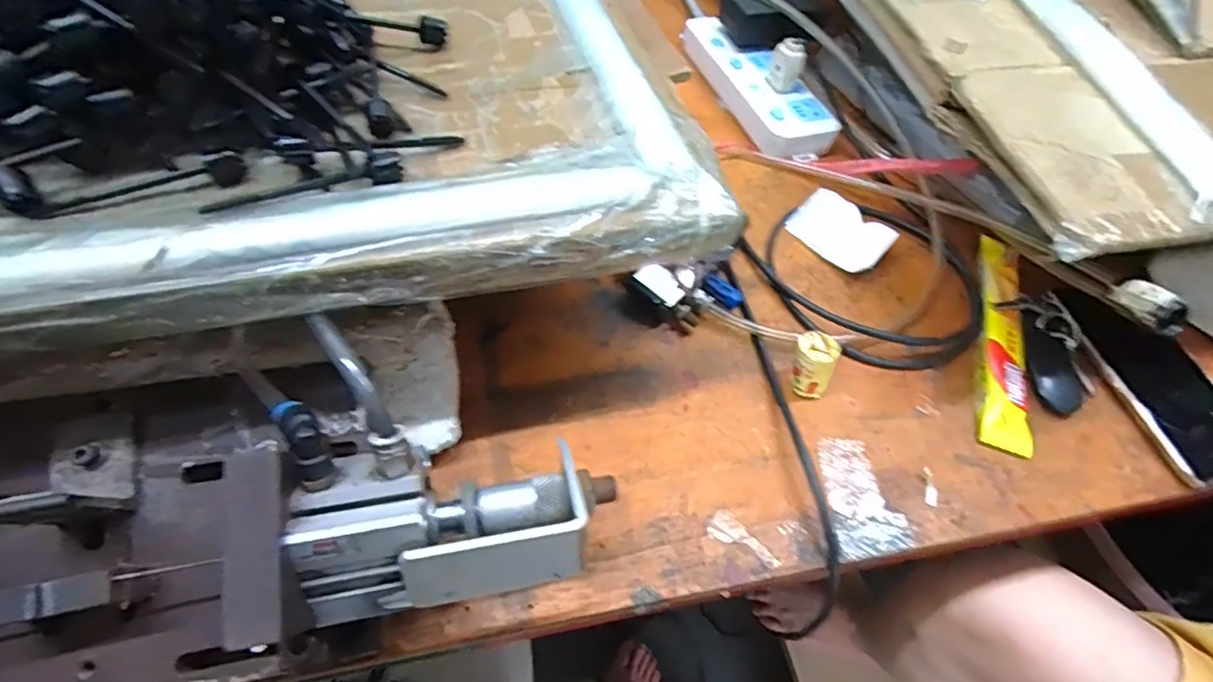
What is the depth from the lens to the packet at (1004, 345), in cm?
44.2
